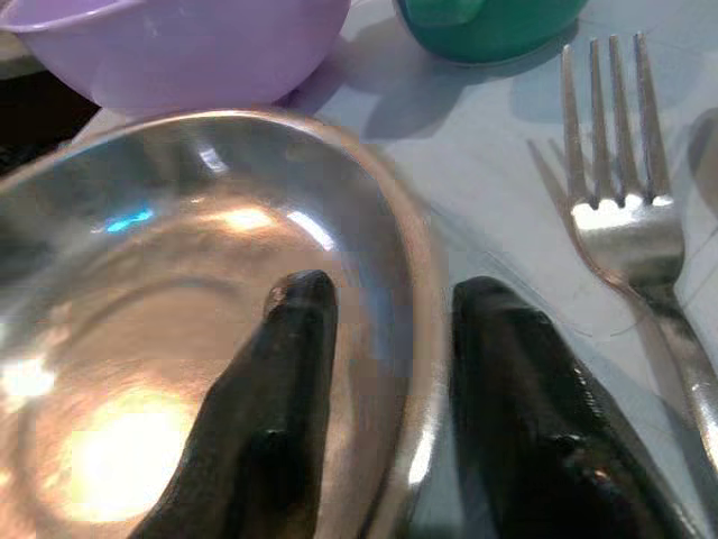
**Taking 0.073 m as the threshold, is the fork near (x=624, y=215) beyond it from the camera? (Y/N)**
Y.

**Taking 0.065 m as the threshold, is the spot at pixel (x=263, y=174) beyond it from the camera? (Y/N)**
Y.

**Taking 0.3 m as the threshold, is the spot at pixel (x=357, y=414) beyond it from the camera? (Y/N)**
N.

